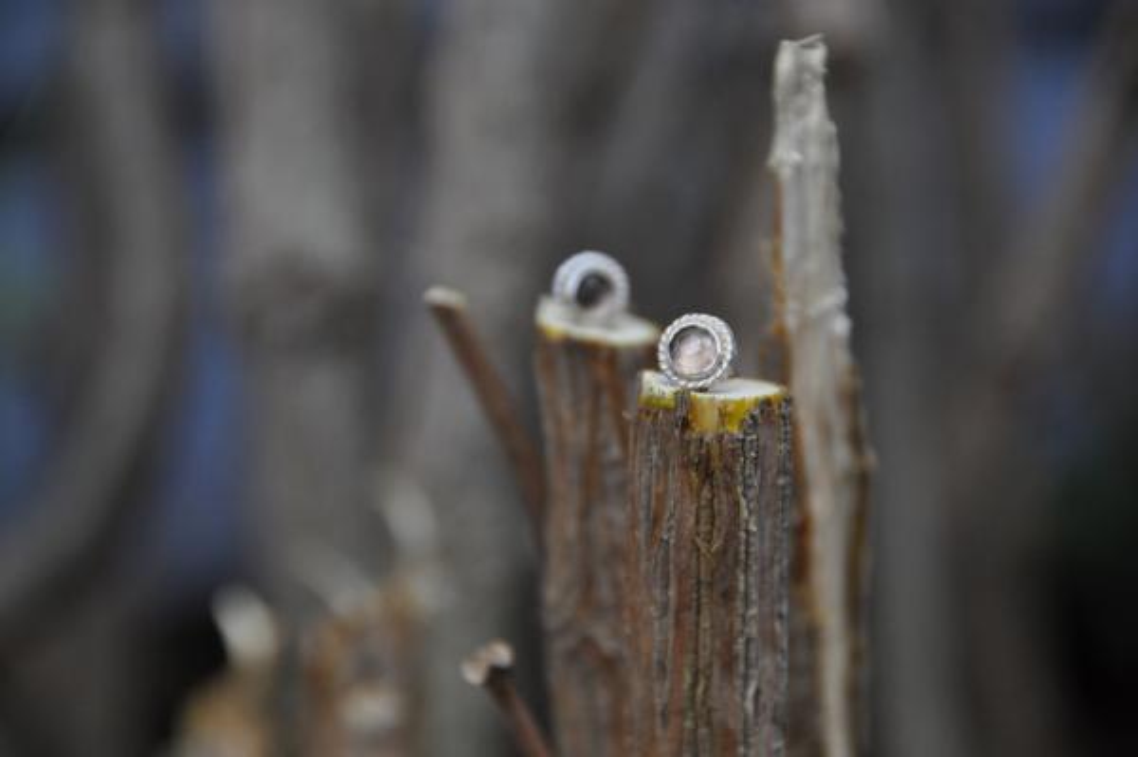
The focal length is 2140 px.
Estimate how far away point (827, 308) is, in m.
0.231
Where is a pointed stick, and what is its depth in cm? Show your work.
Location: (492, 397)
Edges: (439, 287), (541, 541)
Size in pixels = sqrt((541 - 439)^2 + (541 - 287)^2) = 274 px
True size: about 3.1 cm
Distance = focal length * true size / size in pixels = 2140 * 3.1 / 274 = 24.2 cm
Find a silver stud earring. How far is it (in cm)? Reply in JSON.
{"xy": [697, 351], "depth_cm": 20.1}
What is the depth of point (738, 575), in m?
0.206
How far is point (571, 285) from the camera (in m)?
0.228
